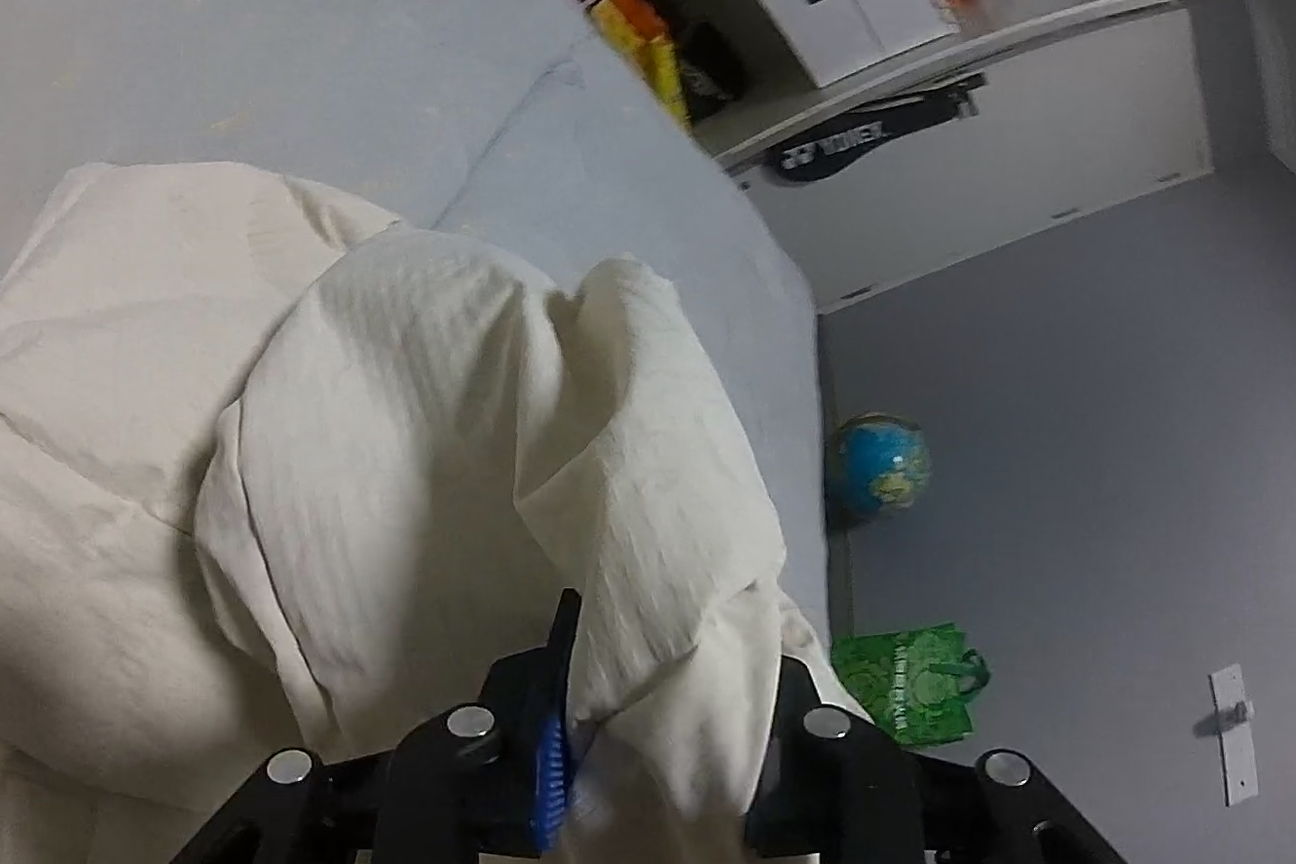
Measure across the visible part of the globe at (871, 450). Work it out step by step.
Actual span ≈ 27.0 cm
Edges: (861, 415), (890, 510)
Apparent span = sqrt((890 - 861)^2 + (510 - 415)^2) = 99 px
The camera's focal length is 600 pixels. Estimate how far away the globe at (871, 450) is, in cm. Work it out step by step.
Distance = focal length * actual span / apparent span = 600 * 27.0 / 99 = 163.6 cm
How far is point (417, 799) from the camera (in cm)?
6.1
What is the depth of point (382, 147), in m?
0.34
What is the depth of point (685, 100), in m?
1.49
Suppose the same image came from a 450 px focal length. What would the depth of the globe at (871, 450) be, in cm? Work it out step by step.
Distance = focal length * actual span / apparent span = 450 * 27.0 / 99 = 122.7 cm
